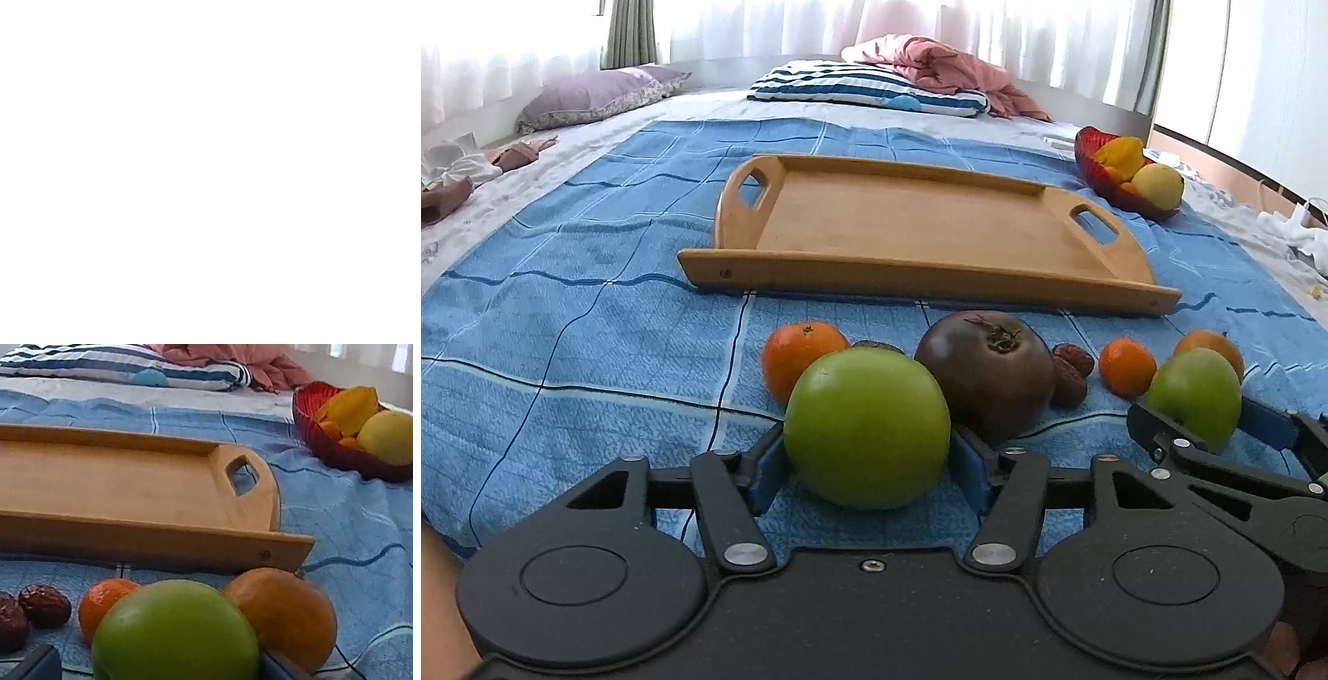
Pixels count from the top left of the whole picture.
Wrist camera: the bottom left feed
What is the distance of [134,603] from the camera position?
128mm

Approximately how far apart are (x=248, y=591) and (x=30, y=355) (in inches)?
49.08

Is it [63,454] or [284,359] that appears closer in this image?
[63,454]

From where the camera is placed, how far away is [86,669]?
0.17 metres

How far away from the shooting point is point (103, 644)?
0.12m

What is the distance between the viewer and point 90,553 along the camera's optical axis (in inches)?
10.58

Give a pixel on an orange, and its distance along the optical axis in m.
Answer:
(285, 616), 0.172 m

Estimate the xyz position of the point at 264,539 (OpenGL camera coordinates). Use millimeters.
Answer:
(35, -16, -278)

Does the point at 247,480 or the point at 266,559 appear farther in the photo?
the point at 247,480

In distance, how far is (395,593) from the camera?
23.8cm

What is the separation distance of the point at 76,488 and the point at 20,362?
3.255 feet

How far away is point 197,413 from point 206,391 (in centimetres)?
46.2

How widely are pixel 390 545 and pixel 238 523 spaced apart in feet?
0.37

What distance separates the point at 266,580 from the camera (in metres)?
0.18

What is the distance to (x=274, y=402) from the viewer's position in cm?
117.2

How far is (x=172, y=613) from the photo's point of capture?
0.12 metres

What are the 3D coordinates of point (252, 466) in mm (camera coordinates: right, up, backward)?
(40, 39, -395)

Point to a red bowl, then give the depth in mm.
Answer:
[359, 457], 572 mm

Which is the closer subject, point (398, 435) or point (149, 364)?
point (398, 435)
